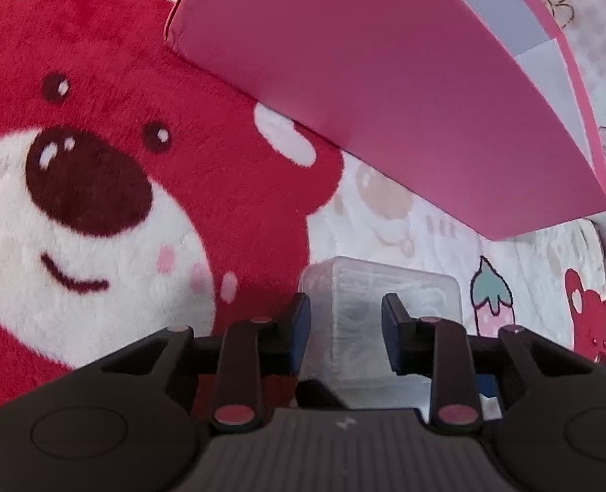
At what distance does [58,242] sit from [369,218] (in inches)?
5.61

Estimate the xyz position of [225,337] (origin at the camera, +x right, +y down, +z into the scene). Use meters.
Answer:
(-0.020, 0.024, 0.095)

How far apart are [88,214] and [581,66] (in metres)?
0.42

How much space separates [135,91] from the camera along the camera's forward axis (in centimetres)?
13.0

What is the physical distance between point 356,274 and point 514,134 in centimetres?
9.5

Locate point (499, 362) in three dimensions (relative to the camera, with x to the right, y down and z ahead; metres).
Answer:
(0.050, 0.032, 0.087)

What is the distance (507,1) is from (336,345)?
0.975ft

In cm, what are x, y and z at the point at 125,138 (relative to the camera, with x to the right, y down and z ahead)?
(-6.6, -3.8, 12.5)

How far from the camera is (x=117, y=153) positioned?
4.82 inches

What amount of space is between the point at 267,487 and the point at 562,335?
0.36m

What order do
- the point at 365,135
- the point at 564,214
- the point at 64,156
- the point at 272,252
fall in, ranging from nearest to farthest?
1. the point at 64,156
2. the point at 272,252
3. the point at 365,135
4. the point at 564,214

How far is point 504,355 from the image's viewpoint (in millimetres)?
84

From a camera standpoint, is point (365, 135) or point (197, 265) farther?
point (365, 135)

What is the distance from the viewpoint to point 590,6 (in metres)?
0.23

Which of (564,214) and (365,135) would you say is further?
(564,214)

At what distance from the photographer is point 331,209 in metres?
0.18

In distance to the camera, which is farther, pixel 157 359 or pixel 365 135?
pixel 365 135

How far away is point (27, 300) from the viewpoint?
0.10 meters

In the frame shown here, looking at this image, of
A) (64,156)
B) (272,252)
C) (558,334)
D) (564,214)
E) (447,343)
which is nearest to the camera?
(447,343)

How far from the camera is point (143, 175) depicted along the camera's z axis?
0.13 metres

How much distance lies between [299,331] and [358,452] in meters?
0.06

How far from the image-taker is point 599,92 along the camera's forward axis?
0.29m

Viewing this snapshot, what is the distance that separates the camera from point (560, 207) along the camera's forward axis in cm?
19.4
